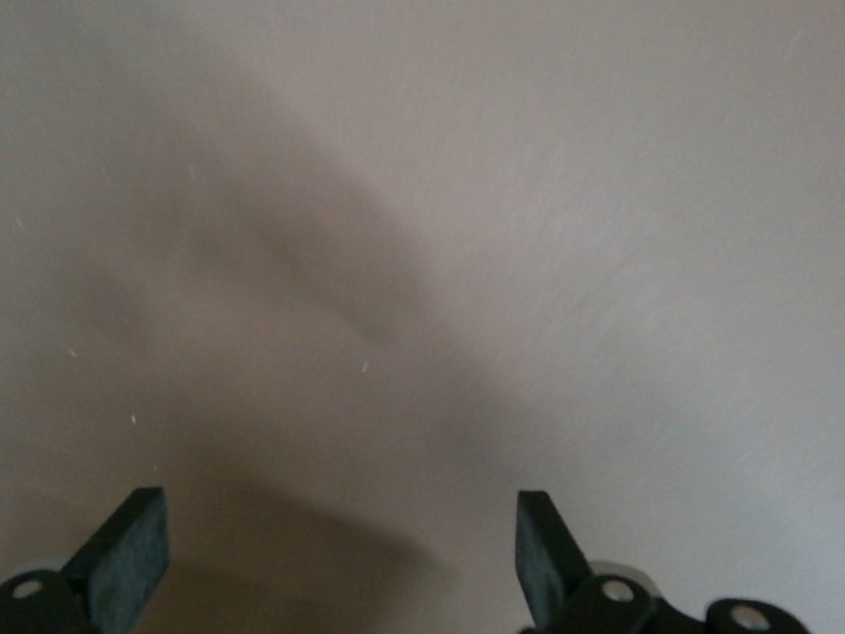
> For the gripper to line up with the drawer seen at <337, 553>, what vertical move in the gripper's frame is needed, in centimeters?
The TCP, moving up or down in the tool frame to center on the drawer seen at <337, 553>, needs to go 6.0 cm down.
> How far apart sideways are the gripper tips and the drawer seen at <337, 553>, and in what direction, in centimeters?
The sideways correction needed to align the end effector with the drawer seen at <337, 553> is 0.8 cm left.
